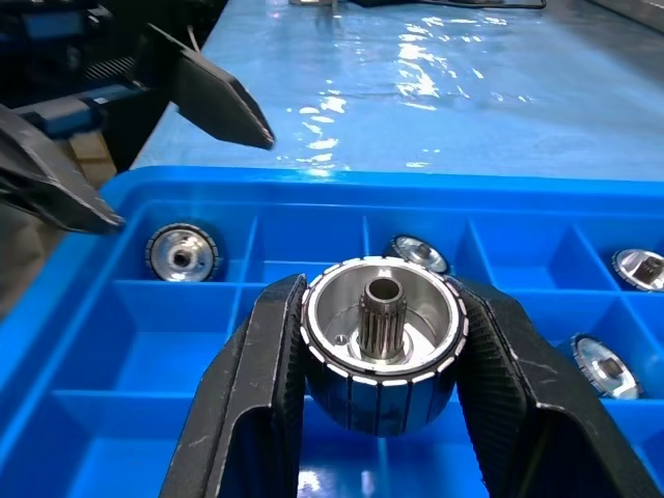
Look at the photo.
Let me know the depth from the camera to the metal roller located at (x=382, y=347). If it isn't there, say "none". The distance between the lens and the metal roller located at (x=382, y=347) is 7.9 centimetres.
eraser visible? nope
